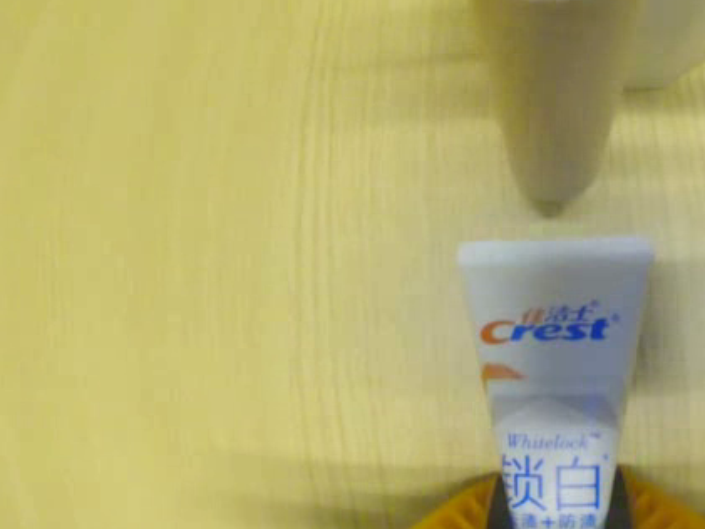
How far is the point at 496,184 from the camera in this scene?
144 mm

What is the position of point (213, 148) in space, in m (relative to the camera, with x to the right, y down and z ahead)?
(-0.050, -0.043, 0.177)

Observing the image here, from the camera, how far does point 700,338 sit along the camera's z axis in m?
0.119

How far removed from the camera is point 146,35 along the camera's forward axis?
0.653ft

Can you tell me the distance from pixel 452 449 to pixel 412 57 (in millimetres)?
133

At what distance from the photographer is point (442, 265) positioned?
147mm

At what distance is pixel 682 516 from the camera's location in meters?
0.094

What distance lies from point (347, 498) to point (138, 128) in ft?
0.533

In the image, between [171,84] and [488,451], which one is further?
[171,84]

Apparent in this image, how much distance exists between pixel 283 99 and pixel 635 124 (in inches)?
4.37

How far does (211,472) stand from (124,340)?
0.059 m

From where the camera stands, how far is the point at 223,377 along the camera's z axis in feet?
0.543

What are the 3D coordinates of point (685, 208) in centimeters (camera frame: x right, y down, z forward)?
(8.9, -1.8, 12.4)

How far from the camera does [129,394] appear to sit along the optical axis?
7.04 inches

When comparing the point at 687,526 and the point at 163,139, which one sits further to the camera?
the point at 163,139

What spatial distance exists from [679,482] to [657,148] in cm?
11.0

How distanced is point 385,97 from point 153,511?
182mm

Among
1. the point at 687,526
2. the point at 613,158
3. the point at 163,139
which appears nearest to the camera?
the point at 687,526

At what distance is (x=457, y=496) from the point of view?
12.5 centimetres

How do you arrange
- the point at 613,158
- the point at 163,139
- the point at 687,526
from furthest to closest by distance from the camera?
the point at 163,139
the point at 613,158
the point at 687,526

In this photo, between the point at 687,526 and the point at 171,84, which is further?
the point at 171,84

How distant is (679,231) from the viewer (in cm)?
12.4

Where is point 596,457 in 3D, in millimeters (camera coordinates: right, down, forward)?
(49, 48, 100)
